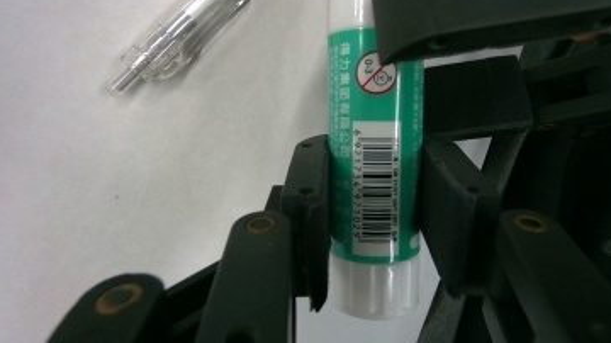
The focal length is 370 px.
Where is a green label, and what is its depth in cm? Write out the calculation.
Location: (375, 90)
Opposite edges: (331, 146), (420, 146)
Size in the image = 420 − 331 = 89 px
Physical size ≈ 1.9 cm
Depth = focal length × physical size / size in the image = 370 × 1.9 / 89 = 7.9 cm
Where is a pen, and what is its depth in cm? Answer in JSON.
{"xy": [167, 51], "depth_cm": 13.6}
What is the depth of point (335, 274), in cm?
8.2
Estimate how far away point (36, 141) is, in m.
0.128
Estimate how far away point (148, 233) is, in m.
0.140
